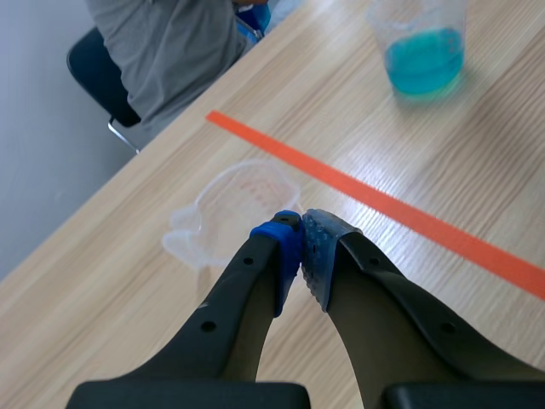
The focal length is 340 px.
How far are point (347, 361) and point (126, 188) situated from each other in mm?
399

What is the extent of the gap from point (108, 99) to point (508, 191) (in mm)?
893

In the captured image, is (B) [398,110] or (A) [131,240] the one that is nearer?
(B) [398,110]

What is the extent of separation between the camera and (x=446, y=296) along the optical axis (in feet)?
0.79

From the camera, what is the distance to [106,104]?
85.5cm

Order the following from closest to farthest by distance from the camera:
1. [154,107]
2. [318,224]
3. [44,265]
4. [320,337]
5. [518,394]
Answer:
[518,394]
[318,224]
[320,337]
[44,265]
[154,107]

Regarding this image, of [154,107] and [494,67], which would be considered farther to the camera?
[154,107]

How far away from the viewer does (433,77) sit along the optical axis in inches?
13.22

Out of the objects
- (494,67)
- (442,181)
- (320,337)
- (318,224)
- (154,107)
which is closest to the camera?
(318,224)

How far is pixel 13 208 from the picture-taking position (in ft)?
2.32

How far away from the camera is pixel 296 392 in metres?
0.04

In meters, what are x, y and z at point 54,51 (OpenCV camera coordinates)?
(-0.549, -0.397, 0.825)

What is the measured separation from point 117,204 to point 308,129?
29.2cm

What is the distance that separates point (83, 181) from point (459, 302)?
907mm

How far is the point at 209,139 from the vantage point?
0.48m

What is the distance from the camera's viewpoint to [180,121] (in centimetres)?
54.3

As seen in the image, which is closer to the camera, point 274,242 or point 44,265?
point 274,242

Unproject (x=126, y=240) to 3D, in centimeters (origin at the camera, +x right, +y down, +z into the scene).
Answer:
(-19.1, 3.8, 42.7)

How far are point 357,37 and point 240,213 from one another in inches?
13.22

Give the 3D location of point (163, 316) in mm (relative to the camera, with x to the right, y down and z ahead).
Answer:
(-112, 106, 335)

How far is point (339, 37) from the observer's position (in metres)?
0.49

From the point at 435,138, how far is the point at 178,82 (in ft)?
2.08

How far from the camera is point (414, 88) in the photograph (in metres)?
0.35
